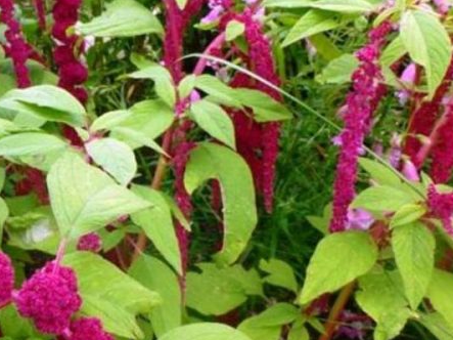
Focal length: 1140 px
How long is the crimson flower tassel near (x=356, y=123) in reality?
Answer:
The maximum extent of the crimson flower tassel near (x=356, y=123) is roughly 18.9 centimetres.
How wide do my fingers need to spread to hold the crimson flower tassel near (x=356, y=123)?
Answer:
The width of the crimson flower tassel near (x=356, y=123) is 2.5 centimetres.
